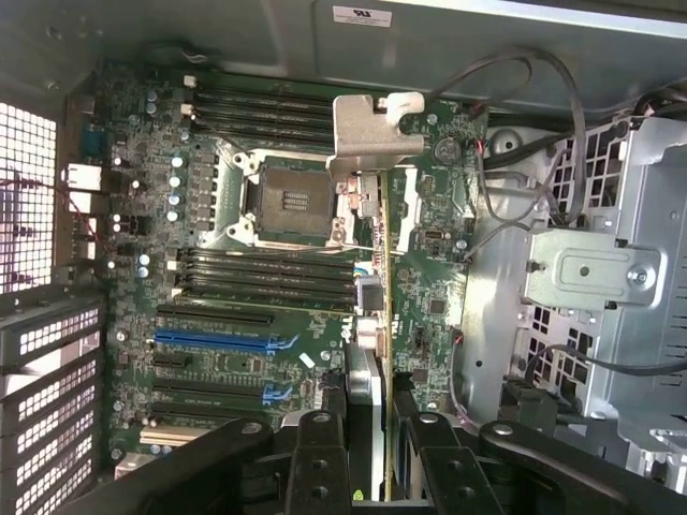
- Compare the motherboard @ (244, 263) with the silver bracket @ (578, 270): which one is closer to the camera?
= silver bracket
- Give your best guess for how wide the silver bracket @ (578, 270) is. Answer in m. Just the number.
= 0.048
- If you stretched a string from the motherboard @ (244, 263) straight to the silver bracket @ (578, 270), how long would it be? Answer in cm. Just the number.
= 23.5
